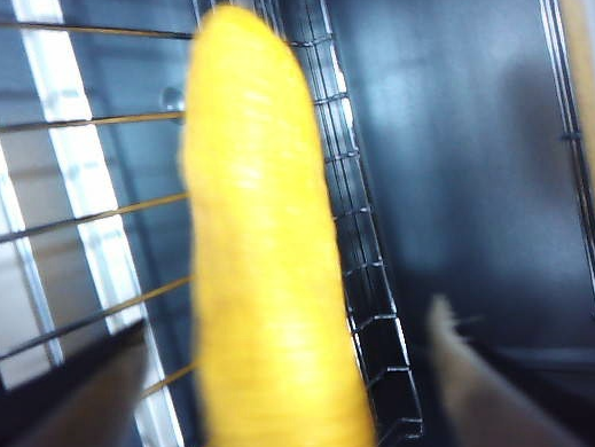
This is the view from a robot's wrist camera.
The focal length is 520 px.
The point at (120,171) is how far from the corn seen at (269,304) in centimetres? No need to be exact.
13

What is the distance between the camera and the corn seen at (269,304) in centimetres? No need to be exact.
12

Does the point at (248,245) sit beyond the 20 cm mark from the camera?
no

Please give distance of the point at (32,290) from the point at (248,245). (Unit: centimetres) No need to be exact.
11

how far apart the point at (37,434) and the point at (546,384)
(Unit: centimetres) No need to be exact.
9

